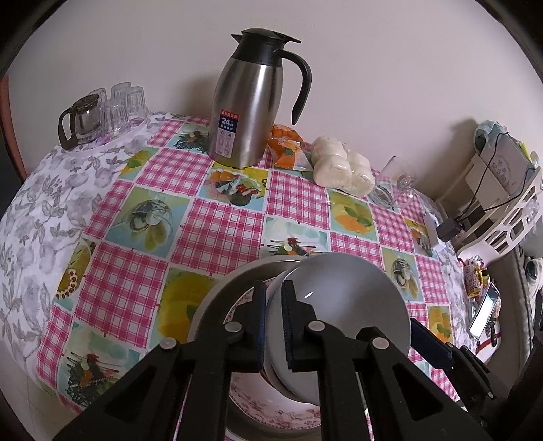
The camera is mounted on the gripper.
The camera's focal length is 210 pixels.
[request] Which is further off, the spot at (156, 113) or the spot at (289, 71)? Reply in plain English.
[reply] The spot at (156, 113), by depth.
[request] Quick one: depth of the spot at (343, 249)? Reply in plain English.
[reply] The depth is 0.356m.
[request] From the camera, how far is the spot at (247, 210)? Reply in plain English.
[reply] Around 0.348m.
